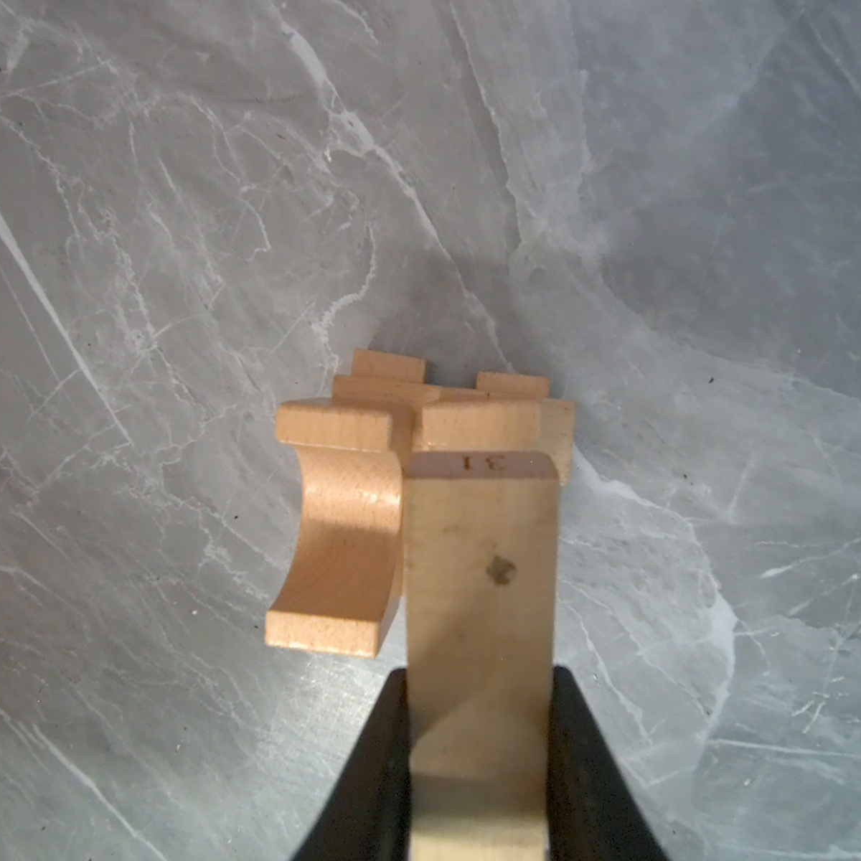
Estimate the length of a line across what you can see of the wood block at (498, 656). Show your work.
True size ≈ 2.4 cm
Opposite edges: (409, 656), (552, 656)
Size in pixels = 552 - 409 = 143 px
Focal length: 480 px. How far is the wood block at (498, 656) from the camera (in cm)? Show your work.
Distance = focal length * true size / size in pixels = 480 * 2.4 / 143 = 8.1 cm
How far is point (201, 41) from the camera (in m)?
0.172
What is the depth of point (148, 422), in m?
0.182
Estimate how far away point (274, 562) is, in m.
0.184
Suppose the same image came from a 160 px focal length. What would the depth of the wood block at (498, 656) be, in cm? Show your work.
Distance = focal length * true size / size in pixels = 160 * 2.4 / 143 = 2.7 cm
